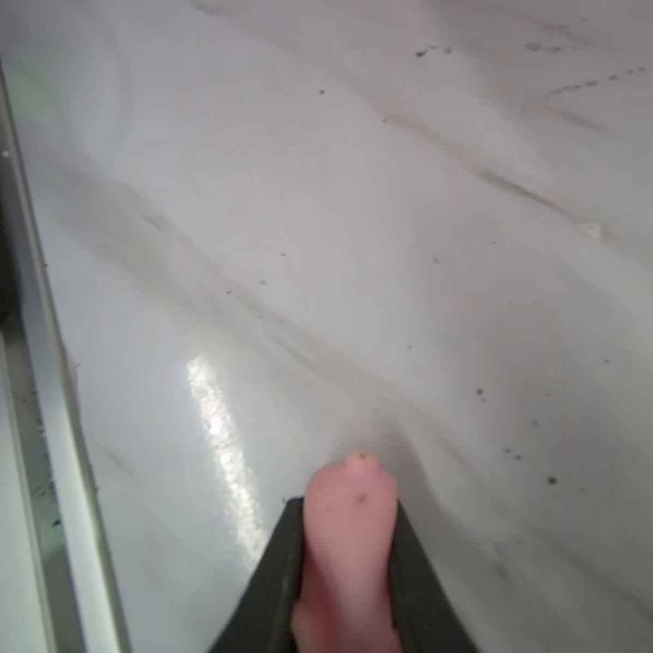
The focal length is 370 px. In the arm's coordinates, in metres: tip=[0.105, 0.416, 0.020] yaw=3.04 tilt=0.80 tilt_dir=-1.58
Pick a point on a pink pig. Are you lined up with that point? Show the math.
Pink pig: at (351, 543)
Going straight down, the gripper lands at: (336, 517)
Gap right in the picture ≈ 0.005 m
Gap up in the picture ≈ -0.001 m
Picture right, in the arm's axes = (cos(yaw), sin(yaw)) = (cos(3.04), sin(3.04)) = (-0.995, 0.101)
Picture up, in the arm's axes = (-sin(yaw), cos(yaw)) = (-0.101, -0.995)
Move = gap right · picture right + gap up · picture up = 0.005 · (-0.995, 0.101) + (-0.001) · (-0.101, -0.995) = (-0.005, 0.002) m
Goal = tip + move = (0.105, 0.416) + (-0.005, 0.002) = (0.100, 0.418) m
Distance to move = √((-0.005)² + 0.002²) = 0.005 m
Lined up (within 0.02 m)? 0.005 < 0.02, so yes
